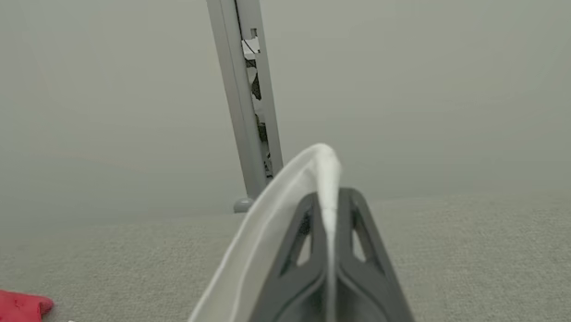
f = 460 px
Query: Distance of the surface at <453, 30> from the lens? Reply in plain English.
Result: Somewhere near 62.7 centimeters.
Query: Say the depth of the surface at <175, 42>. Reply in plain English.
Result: The surface at <175, 42> sits about 66.1 centimeters away.
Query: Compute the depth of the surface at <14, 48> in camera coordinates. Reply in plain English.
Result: About 67.5 centimeters.
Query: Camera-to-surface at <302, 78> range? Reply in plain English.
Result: Close to 67.6 centimeters.
